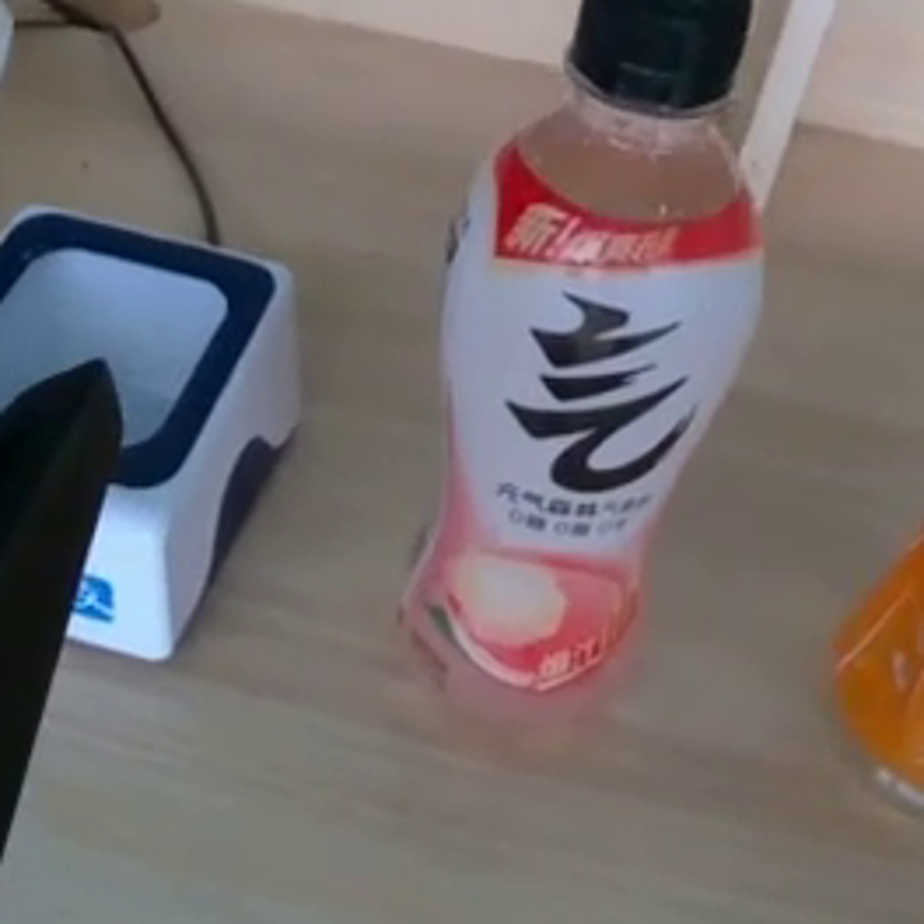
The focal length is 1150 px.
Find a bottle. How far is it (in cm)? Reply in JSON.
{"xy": [603, 250], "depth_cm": 20.3}
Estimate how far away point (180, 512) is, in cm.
30.6
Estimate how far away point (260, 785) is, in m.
0.315
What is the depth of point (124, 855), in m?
0.299
